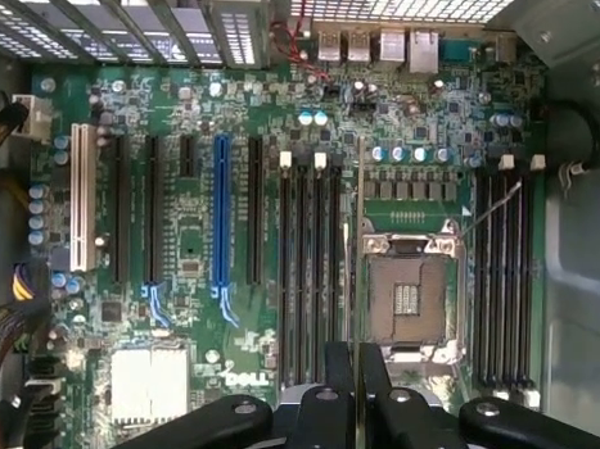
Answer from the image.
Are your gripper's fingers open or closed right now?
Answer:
Closed, or nearly so
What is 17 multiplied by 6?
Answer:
102
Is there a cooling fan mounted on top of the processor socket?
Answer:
No, the socket is uncovered with no fan on it.
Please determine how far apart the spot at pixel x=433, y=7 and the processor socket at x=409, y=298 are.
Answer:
Around 0.172 metres.
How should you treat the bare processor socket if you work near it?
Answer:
Avoid touching its contacts, because they are delicate and easily bent.
